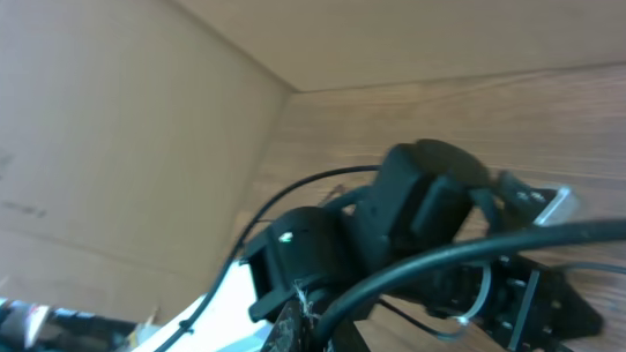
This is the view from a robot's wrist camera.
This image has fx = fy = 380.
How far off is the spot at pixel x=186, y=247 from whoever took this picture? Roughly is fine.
about 41 in

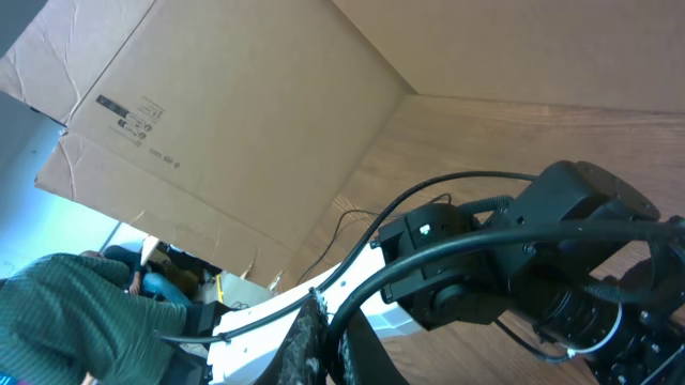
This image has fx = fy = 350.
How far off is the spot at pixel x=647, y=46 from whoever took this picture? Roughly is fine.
about 17 in

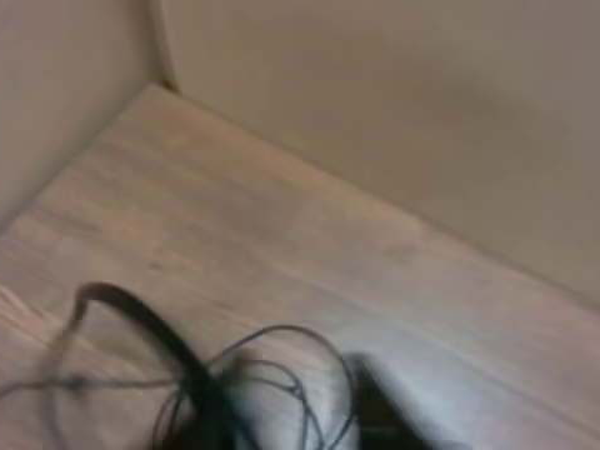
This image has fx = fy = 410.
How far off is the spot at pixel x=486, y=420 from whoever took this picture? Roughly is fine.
about 19 in

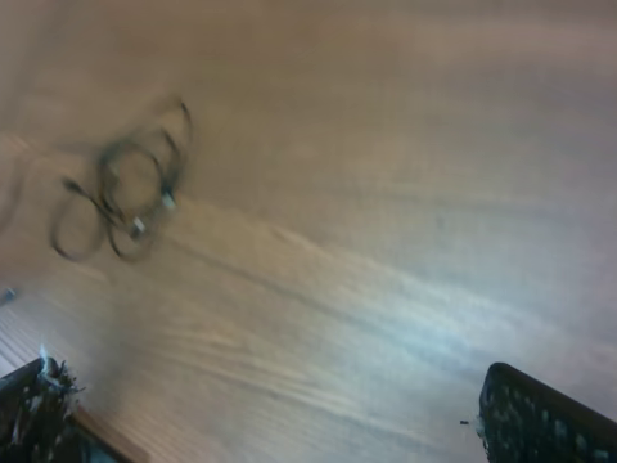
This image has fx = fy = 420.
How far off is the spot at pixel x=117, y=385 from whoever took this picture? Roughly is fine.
about 23 in

